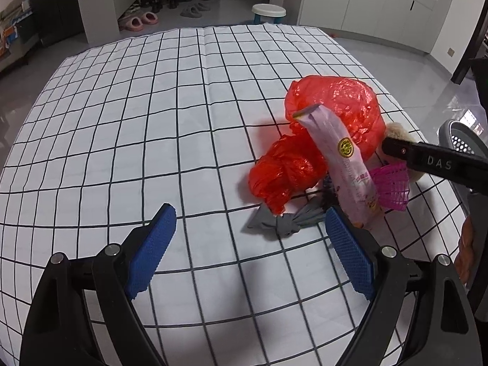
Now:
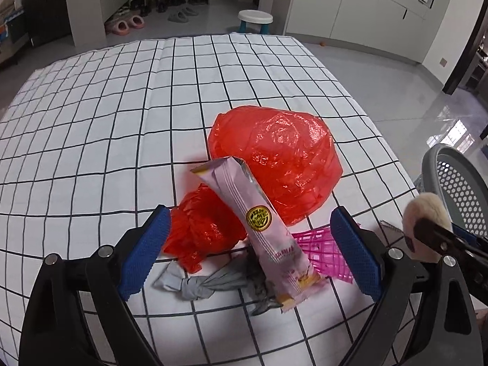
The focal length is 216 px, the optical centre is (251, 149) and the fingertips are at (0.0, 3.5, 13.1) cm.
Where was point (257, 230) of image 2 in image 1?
[346, 156]
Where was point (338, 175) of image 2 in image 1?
[383, 130]
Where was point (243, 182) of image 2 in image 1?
[335, 120]
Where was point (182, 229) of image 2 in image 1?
[275, 170]
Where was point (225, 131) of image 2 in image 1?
[306, 91]
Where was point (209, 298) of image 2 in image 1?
[297, 233]
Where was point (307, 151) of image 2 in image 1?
[365, 106]
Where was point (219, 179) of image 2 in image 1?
[317, 119]
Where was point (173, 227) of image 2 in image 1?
[267, 171]
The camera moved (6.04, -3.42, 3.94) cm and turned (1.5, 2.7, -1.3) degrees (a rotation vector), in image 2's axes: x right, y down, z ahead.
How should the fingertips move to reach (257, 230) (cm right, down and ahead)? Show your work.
Match in image 1: (346, 156)
Lens distortion: too large to triangulate
Depth by eye ≈ 11.6 cm
Right of the camera ≈ 0.4 cm
Down from the camera ≈ 4.6 cm
Offset = (right, down, depth) - fingertips = (0.4, 4.6, 11.6) - (0.0, 3.5, 13.1) = (0.4, 1.1, -1.5) cm
Is that point where the fingertips would close? yes
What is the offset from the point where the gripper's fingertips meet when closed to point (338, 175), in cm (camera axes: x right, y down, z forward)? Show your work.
Match in image 1: (383, 130)
Lens distortion: too large to triangulate
Depth by eye ≈ 17.0 cm
Right of the camera ≈ 7.3 cm
Down from the camera ≈ 2.2 cm
Offset = (right, down, depth) - fingertips = (7.3, 2.2, 17.0) - (0.0, 3.5, 13.1) = (7.3, -1.3, 3.9) cm
Is that point where the fingertips would close? no
